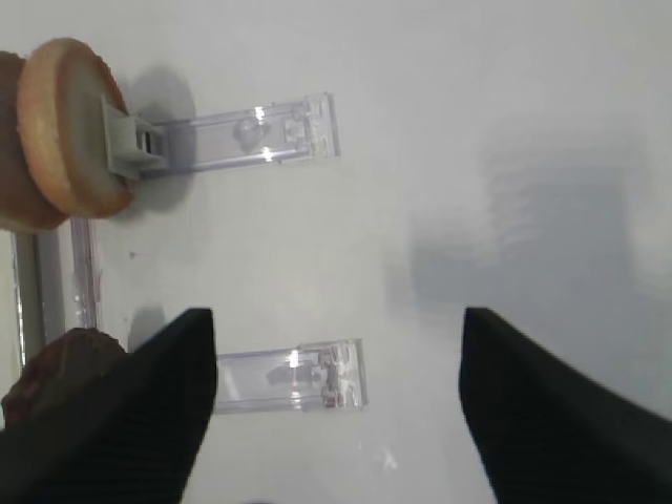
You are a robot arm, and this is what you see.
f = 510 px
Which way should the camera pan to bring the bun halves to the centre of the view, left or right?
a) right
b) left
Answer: b)
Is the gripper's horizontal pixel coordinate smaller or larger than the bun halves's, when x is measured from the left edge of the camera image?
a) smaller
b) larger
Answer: b)
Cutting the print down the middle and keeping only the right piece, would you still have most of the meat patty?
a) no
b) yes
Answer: a)
